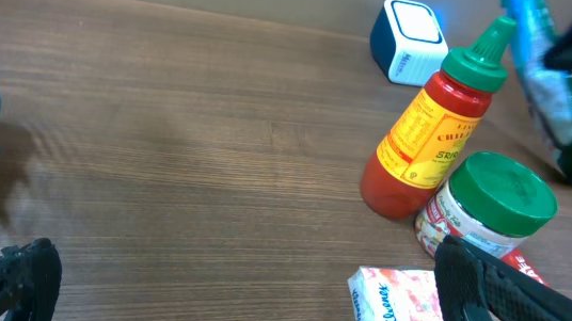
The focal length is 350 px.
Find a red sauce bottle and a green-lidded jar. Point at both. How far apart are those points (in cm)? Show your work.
Red sauce bottle: at (412, 159), depth ~ 27.4 cm
Green-lidded jar: at (491, 206), depth ~ 24.1 cm
Difference across the image ~ 5.1 cm
Depth difference = 27.4 - 24.1 = 3.3 cm
Straight-line distance = sqrt(difference across the image**2 + depth difference**2) = sqrt(5.1**2 + 3.3**2) = 6.1 cm
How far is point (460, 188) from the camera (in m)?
0.261
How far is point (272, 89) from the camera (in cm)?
44.6
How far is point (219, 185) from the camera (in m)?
0.311
